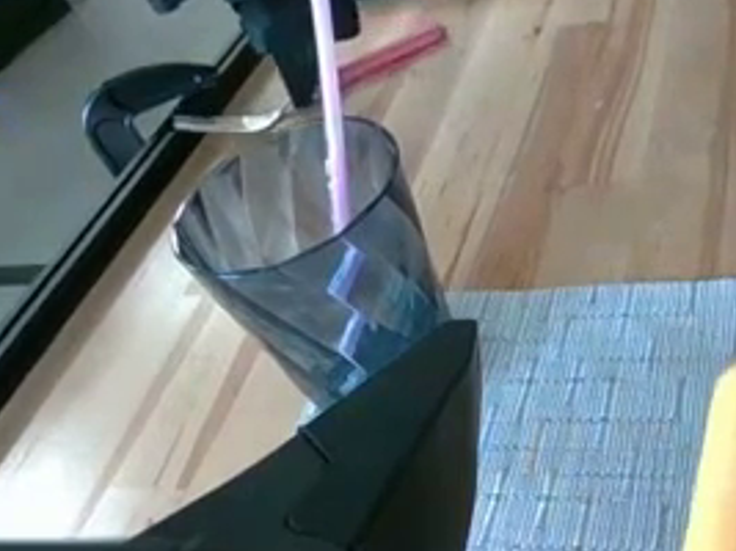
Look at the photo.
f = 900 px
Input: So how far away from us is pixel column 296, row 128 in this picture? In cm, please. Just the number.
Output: 39.5
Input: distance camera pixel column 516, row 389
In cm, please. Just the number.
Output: 40.9
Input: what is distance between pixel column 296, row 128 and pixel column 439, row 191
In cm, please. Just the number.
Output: 16.9
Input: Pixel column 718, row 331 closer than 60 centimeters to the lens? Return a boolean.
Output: True
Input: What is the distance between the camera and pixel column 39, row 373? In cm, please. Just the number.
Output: 56.1
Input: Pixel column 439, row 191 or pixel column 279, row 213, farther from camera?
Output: pixel column 439, row 191
